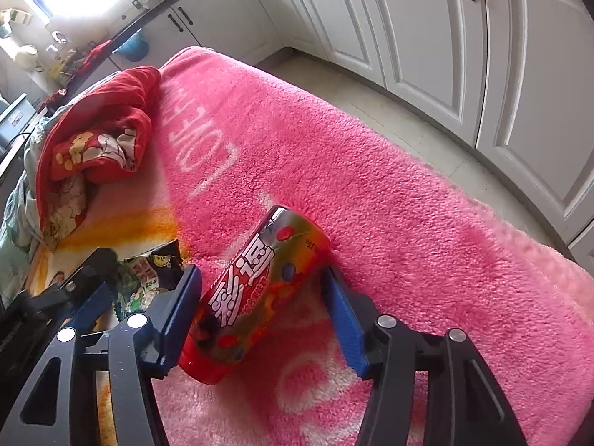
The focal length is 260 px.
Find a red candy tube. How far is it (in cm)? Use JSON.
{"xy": [251, 301], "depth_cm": 10.3}
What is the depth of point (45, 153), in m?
0.232
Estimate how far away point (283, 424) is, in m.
0.087
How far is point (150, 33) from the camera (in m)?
1.002
